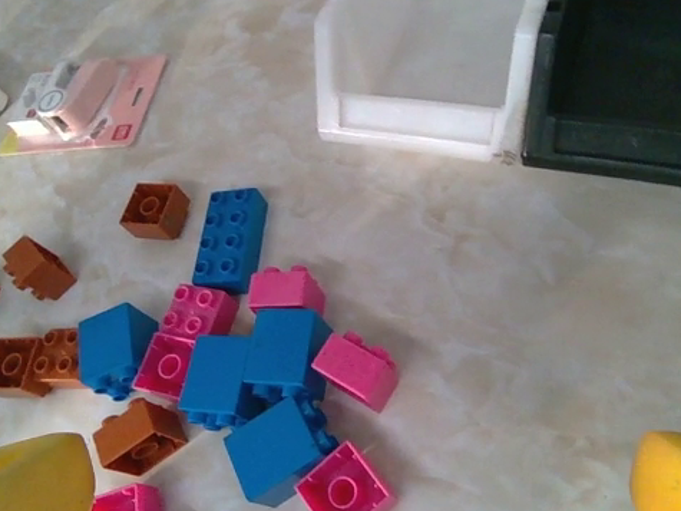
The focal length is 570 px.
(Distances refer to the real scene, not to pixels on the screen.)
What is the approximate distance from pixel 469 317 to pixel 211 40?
323mm

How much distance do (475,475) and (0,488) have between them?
221mm

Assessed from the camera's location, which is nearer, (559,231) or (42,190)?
(559,231)

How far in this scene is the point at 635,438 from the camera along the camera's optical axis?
242 millimetres

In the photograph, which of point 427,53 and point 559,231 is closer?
point 559,231

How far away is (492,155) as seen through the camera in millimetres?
296

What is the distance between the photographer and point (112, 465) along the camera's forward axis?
0.925ft

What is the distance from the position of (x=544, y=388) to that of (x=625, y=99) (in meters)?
0.177

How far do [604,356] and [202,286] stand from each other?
21.8 centimetres

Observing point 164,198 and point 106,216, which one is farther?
point 106,216

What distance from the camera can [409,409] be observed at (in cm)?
27.8

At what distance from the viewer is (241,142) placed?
399mm

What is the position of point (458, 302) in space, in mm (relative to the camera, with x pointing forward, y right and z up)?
(297, 62, -25)

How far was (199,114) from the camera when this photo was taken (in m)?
0.426

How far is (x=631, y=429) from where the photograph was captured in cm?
24.4

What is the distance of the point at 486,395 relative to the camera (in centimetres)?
27.0

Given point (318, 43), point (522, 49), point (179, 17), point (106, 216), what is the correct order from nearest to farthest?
1. point (522, 49)
2. point (318, 43)
3. point (106, 216)
4. point (179, 17)

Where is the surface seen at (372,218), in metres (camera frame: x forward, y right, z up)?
(0.337, 0.019, 0.022)

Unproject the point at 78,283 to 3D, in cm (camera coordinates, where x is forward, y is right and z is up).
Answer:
(38.1, -17.5, -1.9)

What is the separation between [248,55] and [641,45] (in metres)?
0.279

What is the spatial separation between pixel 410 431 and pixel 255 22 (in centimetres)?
35.0

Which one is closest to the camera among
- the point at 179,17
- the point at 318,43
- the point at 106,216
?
the point at 318,43

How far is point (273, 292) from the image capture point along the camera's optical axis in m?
0.295
